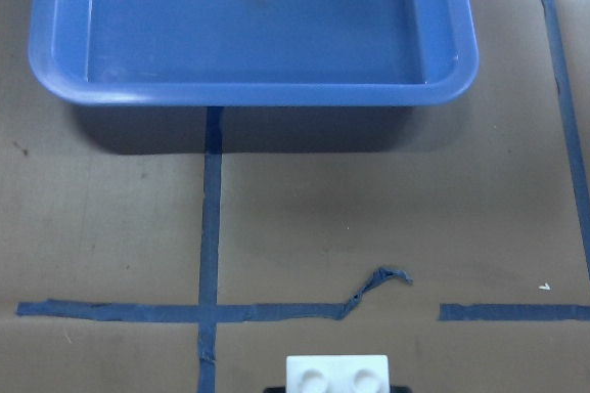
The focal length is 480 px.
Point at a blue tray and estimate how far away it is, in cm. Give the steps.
Position in the image: (98, 51)
Endpoints: (29, 53), (477, 53)
Apparent size = 477 - 29 = 448 px
Actual size: about 26.0 cm
Distance from the camera = focal length * actual size / apparent size = 480 * 26.0 / 448 = 27.9 cm
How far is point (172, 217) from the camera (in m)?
0.279
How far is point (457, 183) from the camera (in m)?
0.302
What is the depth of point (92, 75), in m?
0.297
